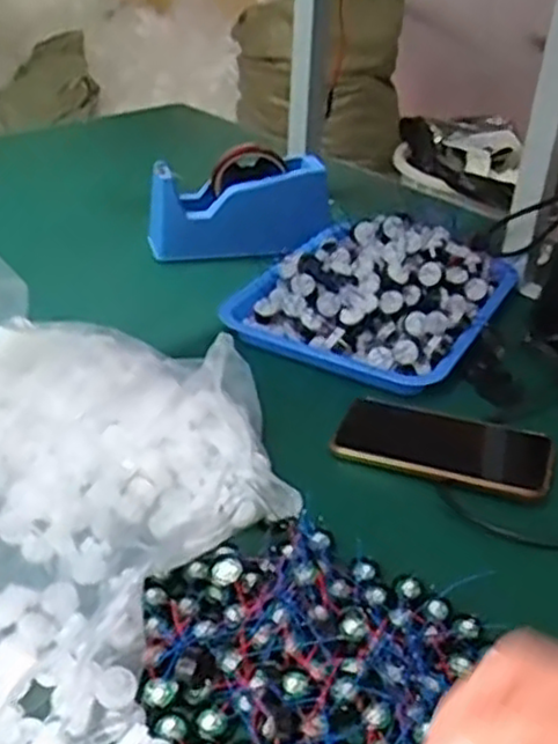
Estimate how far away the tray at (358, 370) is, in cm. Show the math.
Opposite edges: (218, 316), (516, 272)
Actual size parallel to the image plane ≈ 29.2 cm
Apparent size = √((516 - 218)² + (316 - 272)²) = 301 px
Focal length ≈ 810 px
Depth = focal length × actual size / apparent size = 810 × 29.2 / 301 = 78.6 cm
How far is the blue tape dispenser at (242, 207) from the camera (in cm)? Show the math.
Opposite edges: (148, 213), (329, 205)
Actual size parallel to the image plane ≈ 20.4 cm
Apparent size = √((329 - 148)² + (213 - 205)²) = 181 px
Depth = focal length × actual size / apparent size = 810 × 20.4 / 181 = 91.3 cm
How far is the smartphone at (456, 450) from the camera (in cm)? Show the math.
Opposite edges: (338, 425), (552, 473)
Actual size parallel to the image plane ≈ 17.0 cm
Apparent size = √((552 - 338)² + (473 - 425)²) = 219 px
Depth = focal length × actual size / apparent size = 810 × 17.0 / 219 = 62.9 cm
